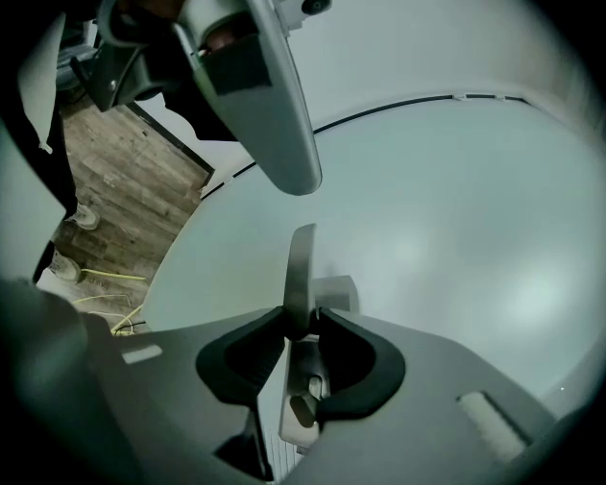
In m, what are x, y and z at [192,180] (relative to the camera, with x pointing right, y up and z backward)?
(-0.871, 0.490, -0.931)

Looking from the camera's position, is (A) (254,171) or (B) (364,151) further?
(A) (254,171)

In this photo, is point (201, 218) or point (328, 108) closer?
point (328, 108)

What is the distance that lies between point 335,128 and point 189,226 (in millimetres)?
1014

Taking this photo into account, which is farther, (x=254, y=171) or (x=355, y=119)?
(x=254, y=171)

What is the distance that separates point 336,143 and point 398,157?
0.249m

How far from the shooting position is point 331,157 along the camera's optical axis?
474 mm

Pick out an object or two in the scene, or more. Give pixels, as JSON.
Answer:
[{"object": "lever blade", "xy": [300, 270]}]

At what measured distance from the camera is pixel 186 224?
86.0 centimetres

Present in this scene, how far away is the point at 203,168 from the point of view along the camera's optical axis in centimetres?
100.4

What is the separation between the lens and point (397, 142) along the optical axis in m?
0.374

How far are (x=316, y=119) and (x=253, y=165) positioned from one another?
430mm

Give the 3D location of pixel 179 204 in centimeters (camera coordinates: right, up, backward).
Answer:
(-88.9, 27.3, -83.9)

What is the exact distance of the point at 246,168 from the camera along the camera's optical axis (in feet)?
2.551

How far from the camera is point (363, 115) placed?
0.506 meters

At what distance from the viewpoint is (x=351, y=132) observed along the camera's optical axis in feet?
1.607

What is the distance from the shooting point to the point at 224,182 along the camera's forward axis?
34.28 inches

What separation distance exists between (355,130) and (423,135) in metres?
0.261
